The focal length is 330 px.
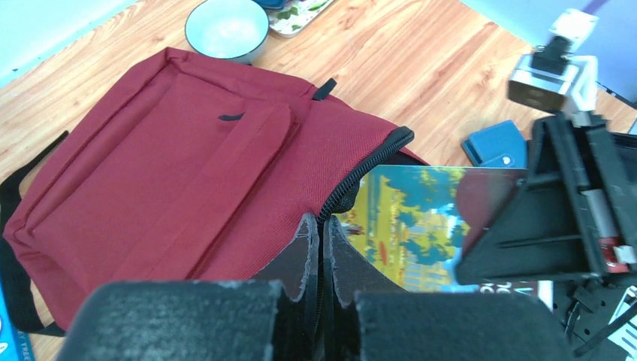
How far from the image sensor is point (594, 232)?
0.18m

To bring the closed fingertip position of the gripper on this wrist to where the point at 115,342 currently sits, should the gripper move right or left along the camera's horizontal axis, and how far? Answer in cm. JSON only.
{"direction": "left", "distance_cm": 1.8}

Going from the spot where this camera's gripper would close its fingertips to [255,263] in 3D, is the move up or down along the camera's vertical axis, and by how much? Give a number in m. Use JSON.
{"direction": "down", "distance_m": 0.053}

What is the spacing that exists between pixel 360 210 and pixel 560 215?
0.13m

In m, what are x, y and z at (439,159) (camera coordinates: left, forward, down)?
(-0.156, 0.437, -0.032)

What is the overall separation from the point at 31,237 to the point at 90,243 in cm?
5.7

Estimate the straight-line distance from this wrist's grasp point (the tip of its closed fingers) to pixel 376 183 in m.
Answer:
0.12

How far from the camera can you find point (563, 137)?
0.639ft

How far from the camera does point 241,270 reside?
29.1 centimetres

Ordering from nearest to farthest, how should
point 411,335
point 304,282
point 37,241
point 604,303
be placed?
point 411,335, point 304,282, point 37,241, point 604,303

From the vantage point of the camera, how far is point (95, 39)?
1.611 ft

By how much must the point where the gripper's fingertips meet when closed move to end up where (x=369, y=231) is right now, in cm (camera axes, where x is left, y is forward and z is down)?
(-3.8, 11.0, 2.0)

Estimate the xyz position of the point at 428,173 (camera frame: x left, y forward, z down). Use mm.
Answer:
(-81, 251, -8)

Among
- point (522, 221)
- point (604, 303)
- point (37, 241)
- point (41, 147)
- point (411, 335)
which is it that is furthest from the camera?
point (41, 147)

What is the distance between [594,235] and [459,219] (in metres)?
0.08

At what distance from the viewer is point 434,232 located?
239mm

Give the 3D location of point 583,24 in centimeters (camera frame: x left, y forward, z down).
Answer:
(-16.8, 20.9, -10.3)

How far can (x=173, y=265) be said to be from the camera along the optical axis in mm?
306

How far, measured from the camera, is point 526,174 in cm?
21.1

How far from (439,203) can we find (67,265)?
1.133ft

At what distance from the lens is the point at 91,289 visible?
311mm

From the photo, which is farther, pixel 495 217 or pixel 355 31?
pixel 355 31

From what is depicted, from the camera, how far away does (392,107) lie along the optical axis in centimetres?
46.3

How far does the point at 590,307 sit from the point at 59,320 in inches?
22.40

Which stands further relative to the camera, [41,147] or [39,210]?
[41,147]

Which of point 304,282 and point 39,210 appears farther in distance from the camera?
point 39,210

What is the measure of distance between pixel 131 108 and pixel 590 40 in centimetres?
65.8
